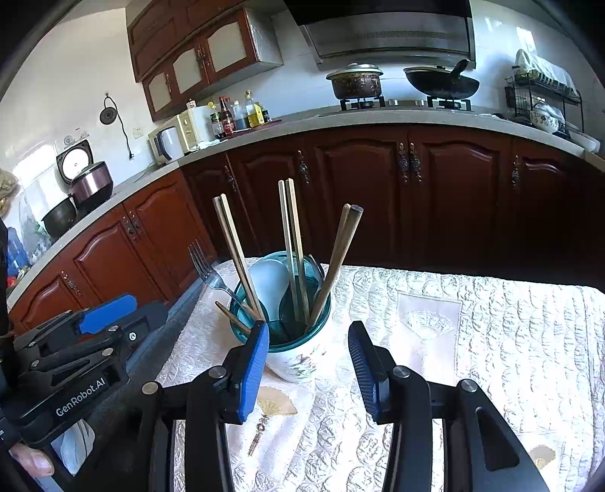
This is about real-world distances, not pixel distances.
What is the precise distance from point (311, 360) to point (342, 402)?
0.076m

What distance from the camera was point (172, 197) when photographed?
112.9 cm

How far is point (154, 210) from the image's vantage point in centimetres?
104.1

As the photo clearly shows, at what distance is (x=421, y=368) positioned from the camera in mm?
266

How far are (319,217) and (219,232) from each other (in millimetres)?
678

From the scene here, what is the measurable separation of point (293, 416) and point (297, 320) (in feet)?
0.425

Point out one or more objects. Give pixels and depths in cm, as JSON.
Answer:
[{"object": "holder", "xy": [299, 352], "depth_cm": 23.2}]

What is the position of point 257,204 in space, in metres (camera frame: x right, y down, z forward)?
(-0.234, -0.321, 1.107)

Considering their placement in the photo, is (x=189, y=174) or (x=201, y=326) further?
(x=189, y=174)

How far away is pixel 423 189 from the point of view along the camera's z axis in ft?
2.447

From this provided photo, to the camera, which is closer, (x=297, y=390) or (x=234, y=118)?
(x=297, y=390)

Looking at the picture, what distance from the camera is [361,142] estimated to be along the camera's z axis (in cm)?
73.4

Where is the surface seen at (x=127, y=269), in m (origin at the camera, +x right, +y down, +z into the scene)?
(-0.902, 0.002, 0.937)

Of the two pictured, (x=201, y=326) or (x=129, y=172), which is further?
(x=129, y=172)

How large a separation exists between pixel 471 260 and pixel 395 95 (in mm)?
946

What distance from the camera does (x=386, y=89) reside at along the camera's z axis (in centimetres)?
94.0

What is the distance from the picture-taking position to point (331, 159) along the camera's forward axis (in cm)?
82.6

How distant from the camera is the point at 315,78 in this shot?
1.034 metres
